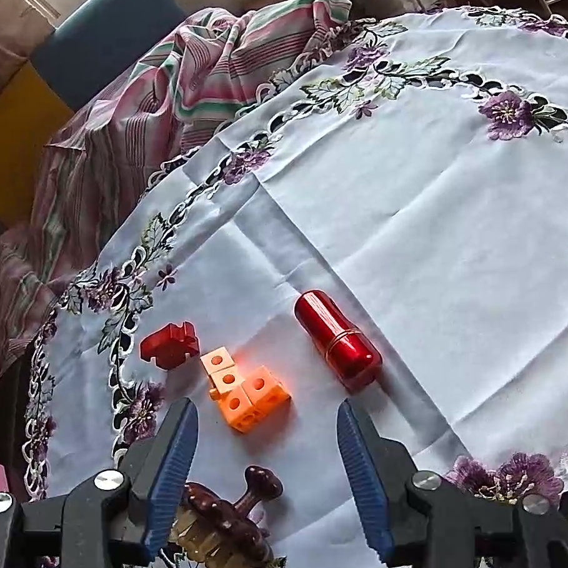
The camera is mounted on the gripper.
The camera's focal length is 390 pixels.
Vertical direction of the cloth at (519,200) from the large purple embroidered flower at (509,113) in the frame: down
Carrying the red cylinder to the cloth at (519,200) means a horizontal move to the right in the frame.
In this photo, the way the large purple embroidered flower must go, left or right, to reach the red wooden block at (172,342) is left.
The answer for where the red wooden block at (172,342) is vertically in the image relative to the large purple embroidered flower is down.
the on-screen vertical direction for getting the cloth at (519,200) to the red cylinder is down
